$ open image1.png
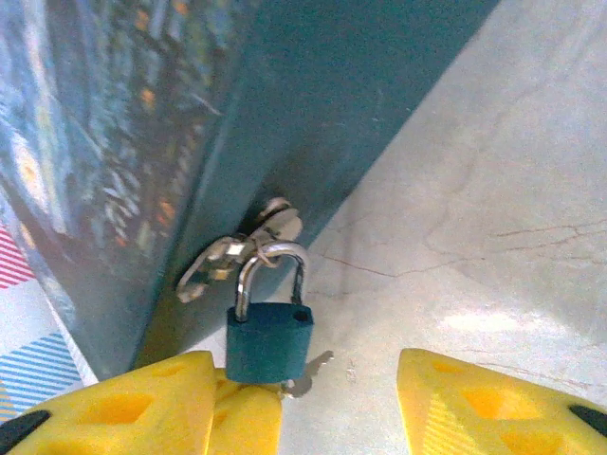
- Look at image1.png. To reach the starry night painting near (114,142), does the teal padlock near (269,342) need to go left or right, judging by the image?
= left
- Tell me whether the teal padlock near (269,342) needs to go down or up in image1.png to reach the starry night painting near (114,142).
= up
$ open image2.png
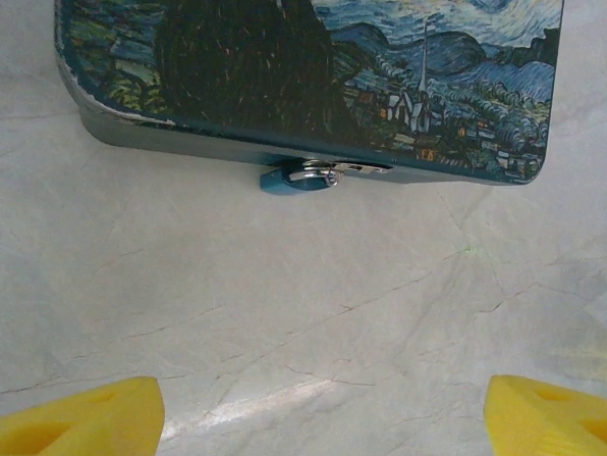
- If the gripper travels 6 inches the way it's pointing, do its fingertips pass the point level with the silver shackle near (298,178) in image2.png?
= Yes
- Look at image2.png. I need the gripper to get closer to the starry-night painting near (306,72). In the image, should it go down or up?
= up
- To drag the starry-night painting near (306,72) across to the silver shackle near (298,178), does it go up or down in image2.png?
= down
